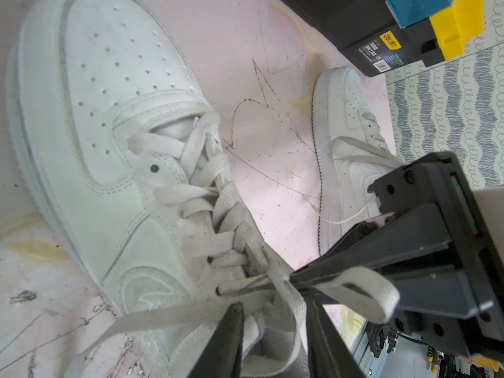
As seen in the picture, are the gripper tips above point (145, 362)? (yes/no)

Yes

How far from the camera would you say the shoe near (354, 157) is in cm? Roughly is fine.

28 centimetres

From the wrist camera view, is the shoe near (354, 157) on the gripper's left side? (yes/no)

No

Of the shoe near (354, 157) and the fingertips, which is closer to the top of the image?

The shoe near (354, 157)

